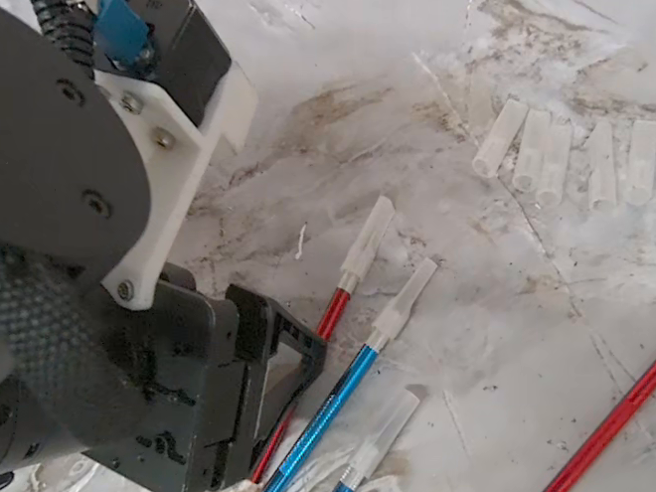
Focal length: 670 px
Input: Pixel (145,285) and pixel (82,85): which one is nearer to the camera?
Output: I'd say pixel (82,85).
Input: Pixel (521,393) and pixel (185,435): which one is nearer to the camera?
Output: I'd say pixel (185,435).
Input: Pixel (214,67) and pixel (552,91): which one is nearer to the camera?
Output: I'd say pixel (214,67).
Input: how far pixel (82,85) from pixel (521,393)
Output: Around 21.2 cm.
Input: distance from pixel (145,285) to pixel (185,435)?
Output: About 4.7 cm, straight-line.
